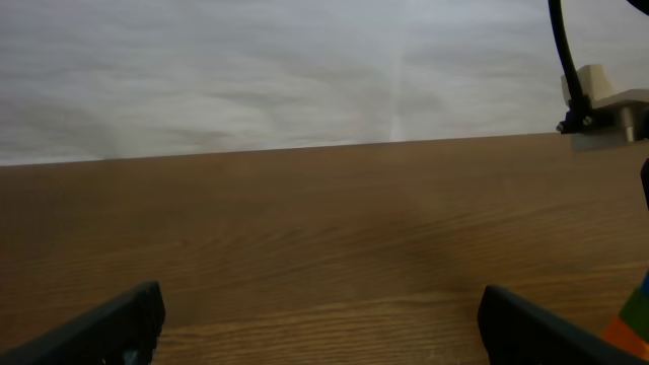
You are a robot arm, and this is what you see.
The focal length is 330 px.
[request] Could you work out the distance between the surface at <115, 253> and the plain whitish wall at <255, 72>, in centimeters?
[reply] It's about 36.5 centimeters.
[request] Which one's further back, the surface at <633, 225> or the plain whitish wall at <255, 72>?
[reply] That would be the plain whitish wall at <255, 72>.
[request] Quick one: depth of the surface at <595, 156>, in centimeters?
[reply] I'd estimate 62.6 centimeters.
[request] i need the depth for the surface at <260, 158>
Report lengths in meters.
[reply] I'd estimate 0.622 meters.
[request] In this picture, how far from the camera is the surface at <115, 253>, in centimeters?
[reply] 38.7 centimeters, roughly.
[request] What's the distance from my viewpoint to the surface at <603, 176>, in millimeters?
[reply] I'd say 553 millimeters.
